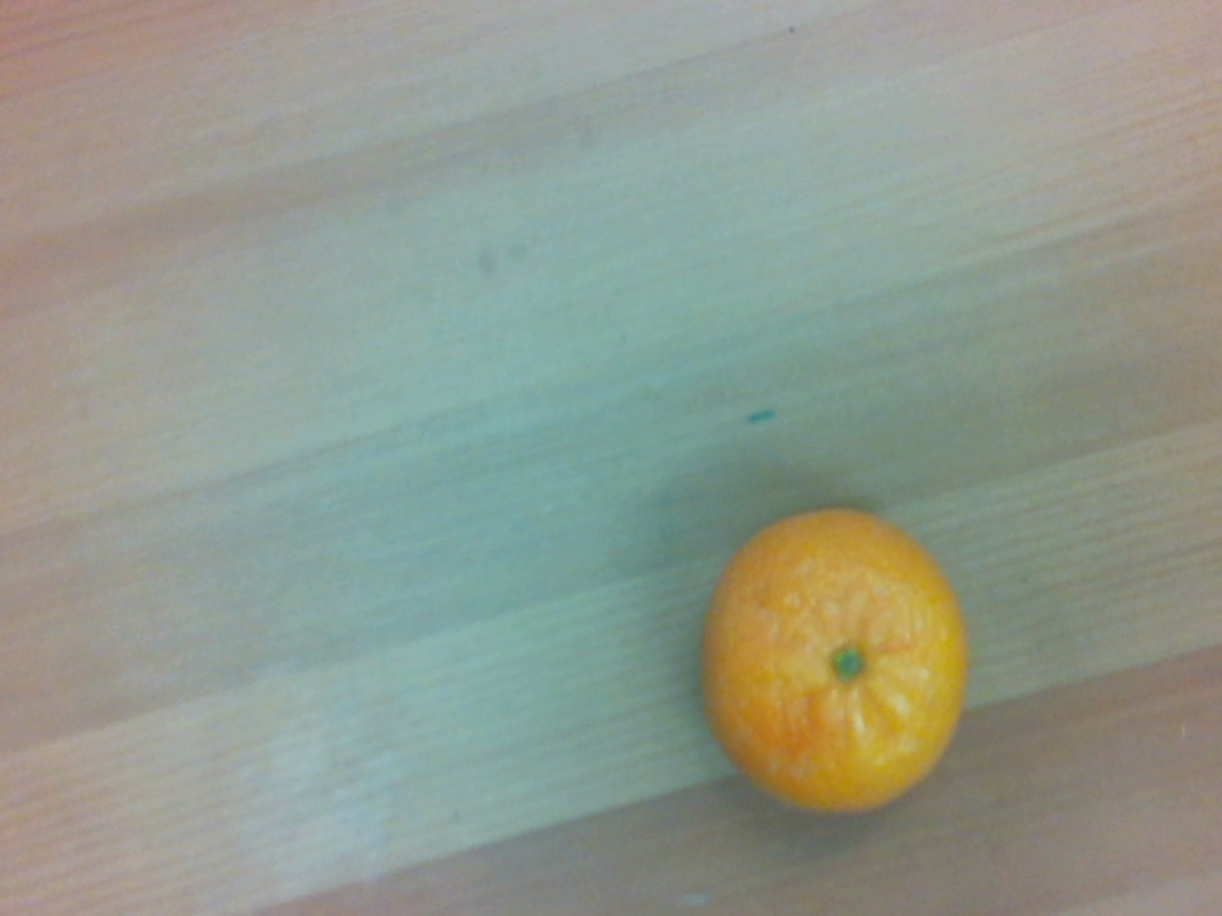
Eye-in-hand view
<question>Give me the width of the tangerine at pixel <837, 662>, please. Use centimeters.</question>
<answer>4.8cm</answer>
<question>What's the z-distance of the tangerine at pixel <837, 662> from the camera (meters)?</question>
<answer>Estimated at 0.252m.</answer>
